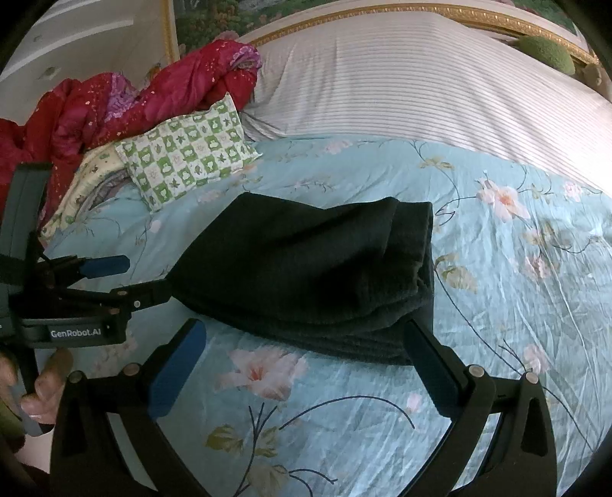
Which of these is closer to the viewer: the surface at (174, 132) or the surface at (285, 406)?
The surface at (285, 406).
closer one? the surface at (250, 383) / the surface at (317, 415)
The surface at (317, 415).
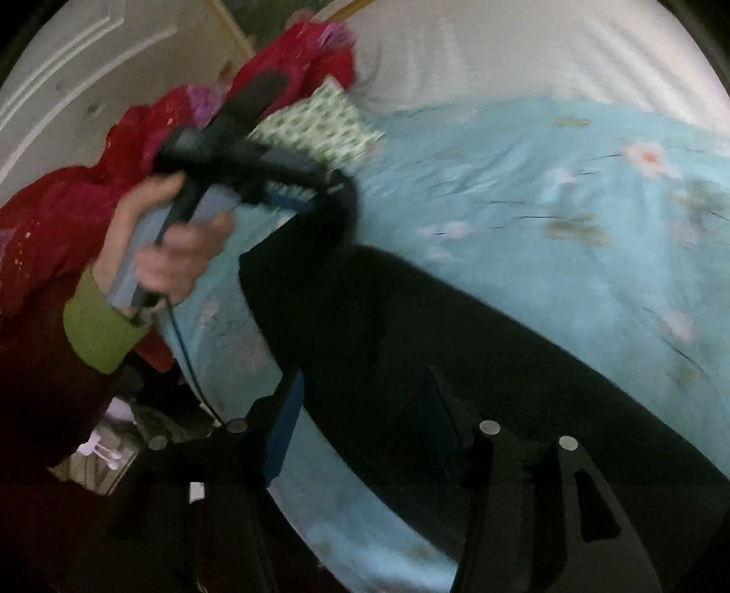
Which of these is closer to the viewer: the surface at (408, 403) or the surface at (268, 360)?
The surface at (408, 403).
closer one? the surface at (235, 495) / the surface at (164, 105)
The surface at (235, 495).
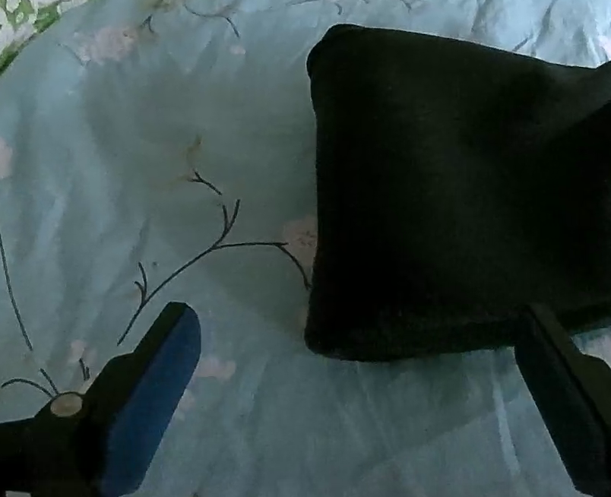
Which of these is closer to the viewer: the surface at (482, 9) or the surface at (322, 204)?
The surface at (322, 204).
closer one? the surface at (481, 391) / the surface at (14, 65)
The surface at (481, 391).
